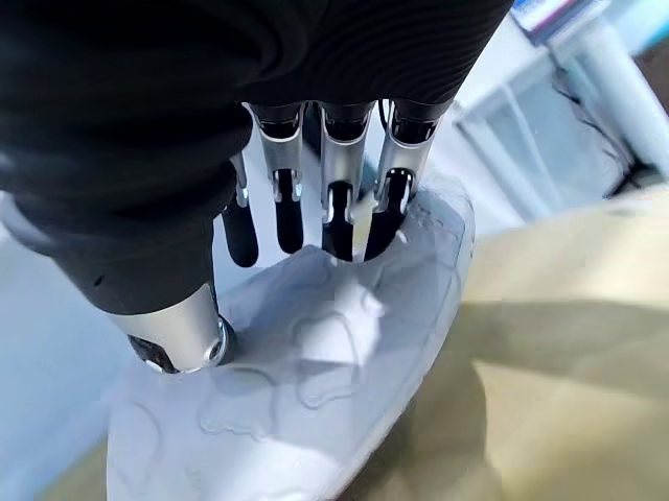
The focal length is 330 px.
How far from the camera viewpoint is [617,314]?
5.95 inches

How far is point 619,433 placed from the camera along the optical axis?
116 millimetres

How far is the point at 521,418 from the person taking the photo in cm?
13.8

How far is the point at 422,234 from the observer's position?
124mm

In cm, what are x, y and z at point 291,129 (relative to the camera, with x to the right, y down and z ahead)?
(-1.0, -5.0, 12.2)

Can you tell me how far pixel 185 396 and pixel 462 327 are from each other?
150 millimetres

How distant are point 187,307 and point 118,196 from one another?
0.04 meters

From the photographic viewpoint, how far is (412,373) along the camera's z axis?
98mm

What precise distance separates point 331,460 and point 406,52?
0.351 ft

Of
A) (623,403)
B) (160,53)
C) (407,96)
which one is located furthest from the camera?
(623,403)

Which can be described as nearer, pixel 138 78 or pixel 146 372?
pixel 138 78

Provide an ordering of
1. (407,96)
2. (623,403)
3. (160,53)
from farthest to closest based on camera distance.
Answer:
1. (623,403)
2. (407,96)
3. (160,53)

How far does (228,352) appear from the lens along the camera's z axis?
116mm

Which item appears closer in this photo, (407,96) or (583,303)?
(407,96)

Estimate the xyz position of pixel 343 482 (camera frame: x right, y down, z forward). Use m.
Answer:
(0.007, 0.063, 0.097)

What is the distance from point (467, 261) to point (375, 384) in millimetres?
58

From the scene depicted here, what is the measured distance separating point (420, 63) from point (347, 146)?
0.05 meters

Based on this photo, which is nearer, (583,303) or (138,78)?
(138,78)

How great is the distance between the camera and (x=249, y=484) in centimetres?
10.0

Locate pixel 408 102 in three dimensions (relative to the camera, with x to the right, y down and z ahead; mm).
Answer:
(26, -47, 95)

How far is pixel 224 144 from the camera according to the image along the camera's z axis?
5.9 centimetres

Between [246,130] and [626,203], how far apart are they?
25.4cm

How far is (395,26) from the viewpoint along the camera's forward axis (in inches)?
2.41
